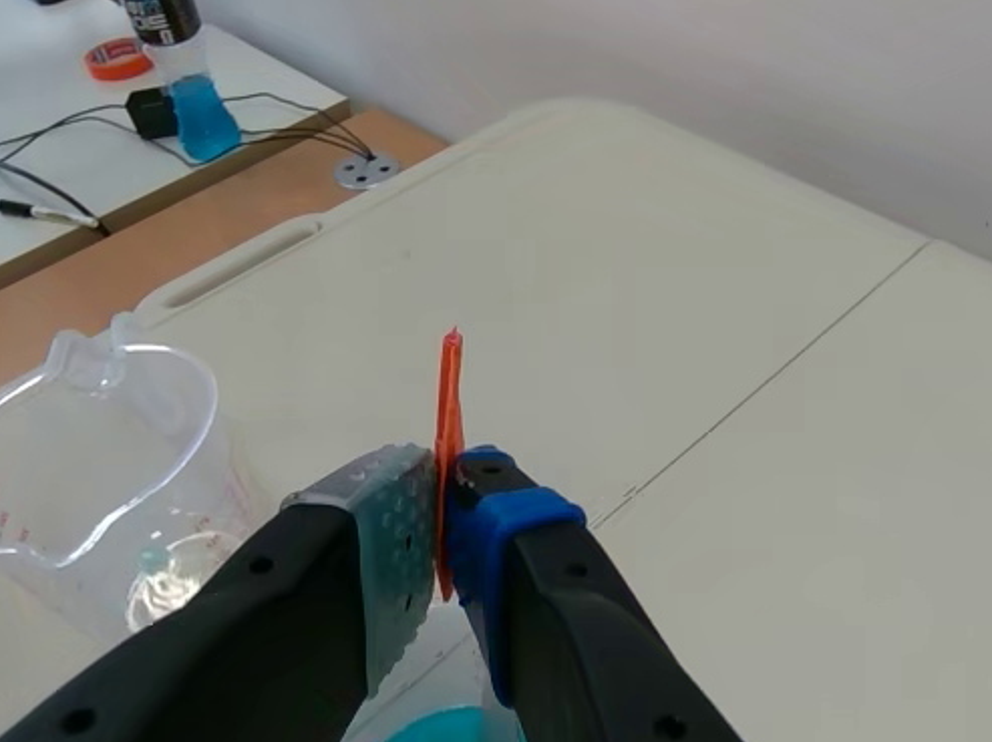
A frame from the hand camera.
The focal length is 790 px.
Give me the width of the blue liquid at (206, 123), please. 6.1 centimetres.
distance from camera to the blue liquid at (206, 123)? 91.0 centimetres.
